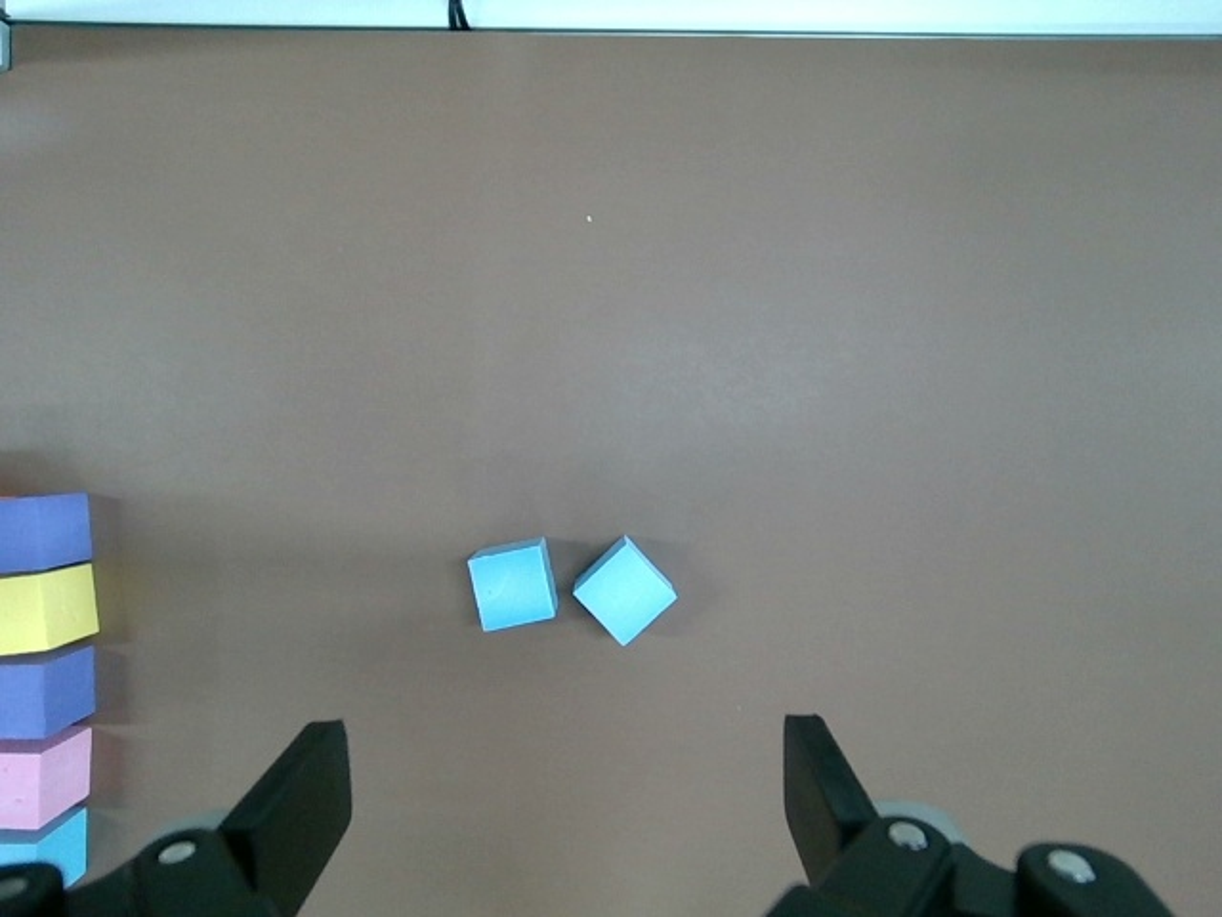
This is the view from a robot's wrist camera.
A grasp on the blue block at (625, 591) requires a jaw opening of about 2.4 inches.
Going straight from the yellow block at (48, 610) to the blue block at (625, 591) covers 18.6 inches.
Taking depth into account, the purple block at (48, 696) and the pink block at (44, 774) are 2.5 inches apart.
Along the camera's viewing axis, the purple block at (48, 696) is 23.6 inches out.
